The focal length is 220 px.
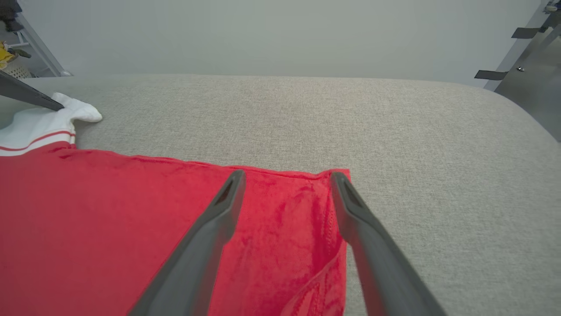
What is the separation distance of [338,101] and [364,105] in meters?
0.03

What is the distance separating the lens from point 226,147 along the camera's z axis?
0.22 metres

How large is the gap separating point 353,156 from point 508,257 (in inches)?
5.31

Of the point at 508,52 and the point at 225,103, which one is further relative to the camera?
the point at 508,52

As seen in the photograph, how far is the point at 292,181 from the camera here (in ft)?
0.61

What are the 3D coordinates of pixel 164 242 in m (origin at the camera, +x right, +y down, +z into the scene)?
(-0.084, 0.062, 0.157)

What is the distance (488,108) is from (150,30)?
67.7cm

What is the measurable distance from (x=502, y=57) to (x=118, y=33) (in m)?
0.90

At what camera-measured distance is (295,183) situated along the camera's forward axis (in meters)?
0.18

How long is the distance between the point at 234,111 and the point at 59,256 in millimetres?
202

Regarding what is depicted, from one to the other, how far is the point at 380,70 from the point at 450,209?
16.66 inches

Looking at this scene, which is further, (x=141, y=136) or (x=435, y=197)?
(x=141, y=136)

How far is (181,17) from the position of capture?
477 millimetres

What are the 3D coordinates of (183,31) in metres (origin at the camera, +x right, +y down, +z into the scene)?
(-0.226, -0.297, 0.502)

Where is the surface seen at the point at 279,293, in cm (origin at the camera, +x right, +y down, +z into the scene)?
(0.0, 8.6, 13.5)

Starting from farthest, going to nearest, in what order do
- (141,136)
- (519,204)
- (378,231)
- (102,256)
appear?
(141,136) > (519,204) > (102,256) > (378,231)

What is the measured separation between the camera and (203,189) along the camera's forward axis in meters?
0.18

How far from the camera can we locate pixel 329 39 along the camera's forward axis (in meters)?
0.47

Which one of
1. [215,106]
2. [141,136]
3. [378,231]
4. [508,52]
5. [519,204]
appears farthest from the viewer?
[508,52]

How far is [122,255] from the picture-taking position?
152 mm

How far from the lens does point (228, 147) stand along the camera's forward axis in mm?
219

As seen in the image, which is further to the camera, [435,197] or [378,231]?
[435,197]

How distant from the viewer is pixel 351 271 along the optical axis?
14.5 cm
